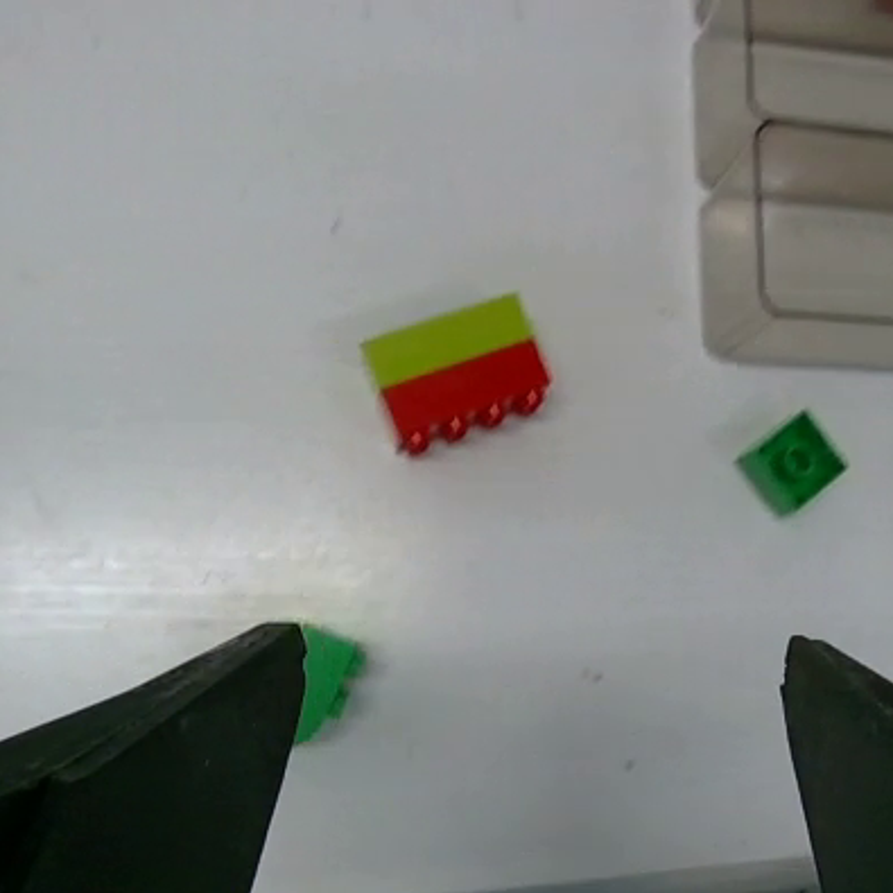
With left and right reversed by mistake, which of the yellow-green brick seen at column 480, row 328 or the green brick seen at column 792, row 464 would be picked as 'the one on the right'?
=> The yellow-green brick.
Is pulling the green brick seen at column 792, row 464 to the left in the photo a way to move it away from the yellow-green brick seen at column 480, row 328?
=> No.
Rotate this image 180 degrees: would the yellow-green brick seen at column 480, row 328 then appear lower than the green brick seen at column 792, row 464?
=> Yes.
